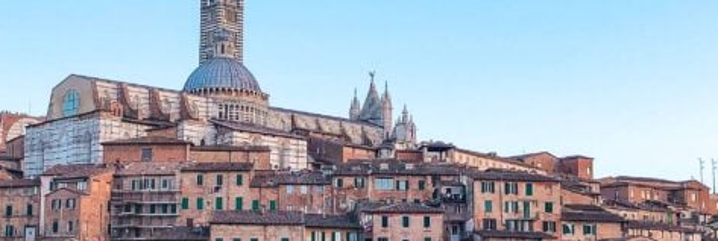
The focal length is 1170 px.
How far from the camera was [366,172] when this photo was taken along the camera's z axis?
202 feet

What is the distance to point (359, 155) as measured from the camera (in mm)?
75385

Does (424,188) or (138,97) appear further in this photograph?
(138,97)

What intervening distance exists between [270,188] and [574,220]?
618 inches

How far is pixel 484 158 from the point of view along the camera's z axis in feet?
260

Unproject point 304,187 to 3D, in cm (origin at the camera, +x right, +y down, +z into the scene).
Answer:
(-282, 344, 6026)

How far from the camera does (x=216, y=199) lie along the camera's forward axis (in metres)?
59.2

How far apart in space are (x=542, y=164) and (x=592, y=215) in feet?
63.7

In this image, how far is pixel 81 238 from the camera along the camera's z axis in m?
58.4

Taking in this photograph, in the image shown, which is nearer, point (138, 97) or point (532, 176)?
point (532, 176)

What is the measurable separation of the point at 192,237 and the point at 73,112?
20.3 metres

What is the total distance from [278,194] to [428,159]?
15042 mm

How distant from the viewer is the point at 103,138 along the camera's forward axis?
67.7m

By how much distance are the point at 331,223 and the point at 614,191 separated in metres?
24.8

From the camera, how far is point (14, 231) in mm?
60548

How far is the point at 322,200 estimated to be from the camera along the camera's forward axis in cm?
6062

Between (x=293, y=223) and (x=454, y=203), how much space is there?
9.11 metres

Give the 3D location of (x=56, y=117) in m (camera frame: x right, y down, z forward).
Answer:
(-19.35, -0.21, 74.01)

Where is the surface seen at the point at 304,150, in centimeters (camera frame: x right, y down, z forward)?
(-343, 190, 7343)

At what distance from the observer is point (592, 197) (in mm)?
68081

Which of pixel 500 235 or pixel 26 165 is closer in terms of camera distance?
pixel 500 235
